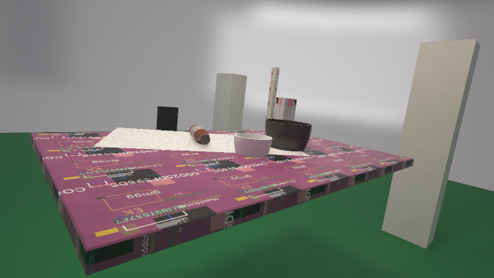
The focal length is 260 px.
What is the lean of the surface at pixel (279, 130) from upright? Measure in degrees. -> approx. 3 deg
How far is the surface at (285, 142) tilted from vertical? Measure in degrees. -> approx. 15 deg
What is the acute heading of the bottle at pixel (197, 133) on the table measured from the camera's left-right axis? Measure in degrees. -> approx. 69 deg
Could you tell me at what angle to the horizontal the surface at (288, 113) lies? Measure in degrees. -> approx. 90 deg
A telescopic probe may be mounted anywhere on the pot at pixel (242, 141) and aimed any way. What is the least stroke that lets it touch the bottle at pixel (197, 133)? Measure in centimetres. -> approx. 7 centimeters
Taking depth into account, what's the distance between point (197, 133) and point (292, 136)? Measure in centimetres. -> approx. 30 centimeters
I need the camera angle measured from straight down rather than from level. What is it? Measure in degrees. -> approx. 81 deg
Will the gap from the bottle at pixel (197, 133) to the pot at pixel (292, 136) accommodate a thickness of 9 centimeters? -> yes
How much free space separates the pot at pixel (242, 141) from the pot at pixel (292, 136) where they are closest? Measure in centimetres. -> approx. 6 centimeters
